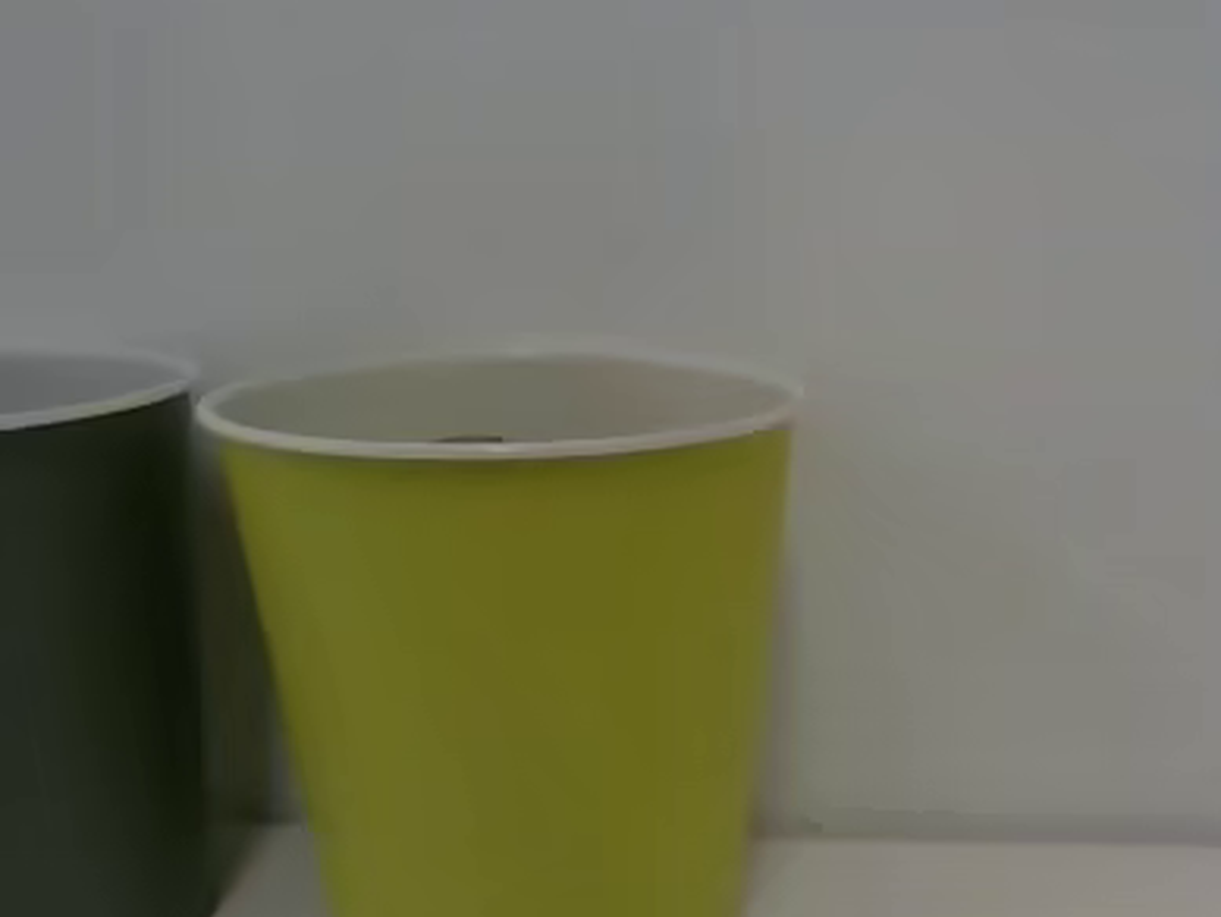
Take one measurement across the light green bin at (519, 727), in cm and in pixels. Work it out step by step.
Physical size ≈ 16.6 cm
Opposite edges: (288, 736), (768, 682)
Size in pixels = sqrt((768 - 288)^2 + (736 - 682)^2) = 483 px
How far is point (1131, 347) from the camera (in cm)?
50.0
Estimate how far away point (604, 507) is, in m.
0.345
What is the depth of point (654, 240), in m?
0.486
